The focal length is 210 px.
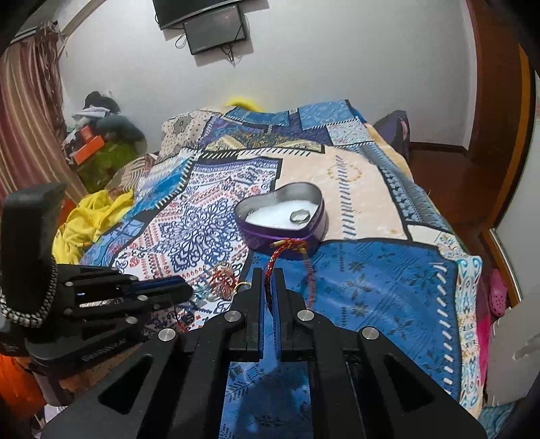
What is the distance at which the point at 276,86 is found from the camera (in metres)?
1.19

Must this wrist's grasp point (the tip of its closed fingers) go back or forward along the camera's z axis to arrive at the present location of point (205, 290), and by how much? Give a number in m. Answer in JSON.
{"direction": "forward", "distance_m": 0.063}

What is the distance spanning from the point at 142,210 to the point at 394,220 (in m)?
0.35

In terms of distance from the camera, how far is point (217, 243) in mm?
241

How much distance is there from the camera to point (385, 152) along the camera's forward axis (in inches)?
18.41

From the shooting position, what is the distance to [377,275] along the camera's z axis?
0.474ft

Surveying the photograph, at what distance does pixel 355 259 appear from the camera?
0.17 metres

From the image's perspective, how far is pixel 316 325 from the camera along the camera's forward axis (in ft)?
0.23

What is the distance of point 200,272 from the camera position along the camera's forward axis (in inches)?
8.42

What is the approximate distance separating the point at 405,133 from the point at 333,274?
1372 mm

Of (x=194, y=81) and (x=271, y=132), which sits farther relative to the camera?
(x=194, y=81)

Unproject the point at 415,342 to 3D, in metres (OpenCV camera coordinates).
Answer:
(0.108, 0.085, 0.101)

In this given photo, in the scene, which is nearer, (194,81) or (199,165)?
(199,165)

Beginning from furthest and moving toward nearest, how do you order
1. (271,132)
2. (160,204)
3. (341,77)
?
(341,77) → (271,132) → (160,204)

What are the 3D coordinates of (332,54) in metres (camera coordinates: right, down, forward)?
(0.449, -1.101, 0.966)

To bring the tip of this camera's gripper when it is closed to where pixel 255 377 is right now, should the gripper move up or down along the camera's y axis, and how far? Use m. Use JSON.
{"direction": "down", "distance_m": 0.072}

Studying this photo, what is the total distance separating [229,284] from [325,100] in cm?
144.7

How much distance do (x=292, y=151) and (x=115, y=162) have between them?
161.1cm

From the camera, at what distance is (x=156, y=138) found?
1.53 meters

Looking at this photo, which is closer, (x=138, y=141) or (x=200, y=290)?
(x=200, y=290)

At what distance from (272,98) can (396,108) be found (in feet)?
3.07

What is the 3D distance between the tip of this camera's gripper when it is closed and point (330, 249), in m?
0.08

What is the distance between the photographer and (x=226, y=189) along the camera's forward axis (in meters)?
0.32

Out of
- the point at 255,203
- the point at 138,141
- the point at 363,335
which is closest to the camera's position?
the point at 363,335

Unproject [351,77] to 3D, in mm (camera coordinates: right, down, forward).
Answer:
(598, -983, 1059)

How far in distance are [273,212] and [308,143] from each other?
0.715 feet

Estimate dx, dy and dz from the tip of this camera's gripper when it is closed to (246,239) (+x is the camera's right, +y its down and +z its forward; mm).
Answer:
(-19, -20, 89)
